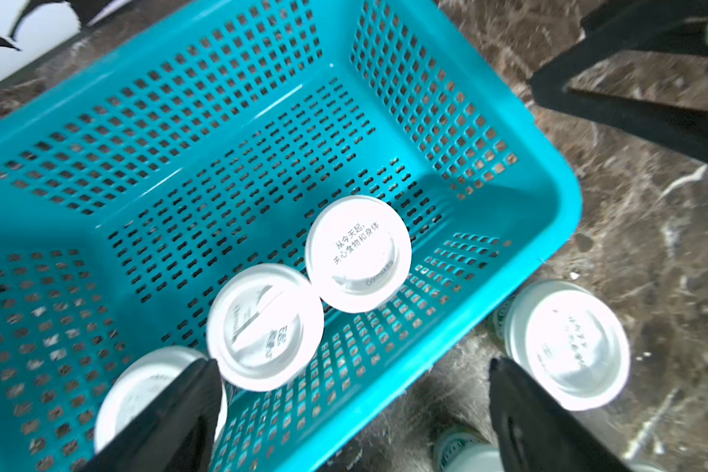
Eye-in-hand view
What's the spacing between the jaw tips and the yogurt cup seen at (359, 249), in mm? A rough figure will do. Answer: 124 mm
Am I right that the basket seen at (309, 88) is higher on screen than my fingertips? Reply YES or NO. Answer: YES
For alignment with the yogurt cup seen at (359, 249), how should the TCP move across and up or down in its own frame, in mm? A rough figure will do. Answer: Right by 4 mm, down by 44 mm
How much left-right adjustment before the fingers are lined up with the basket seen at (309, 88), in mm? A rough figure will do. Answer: Left by 45 mm
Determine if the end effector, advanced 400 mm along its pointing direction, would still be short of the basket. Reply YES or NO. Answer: NO
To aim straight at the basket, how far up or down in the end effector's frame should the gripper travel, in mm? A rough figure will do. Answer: Up by 26 mm
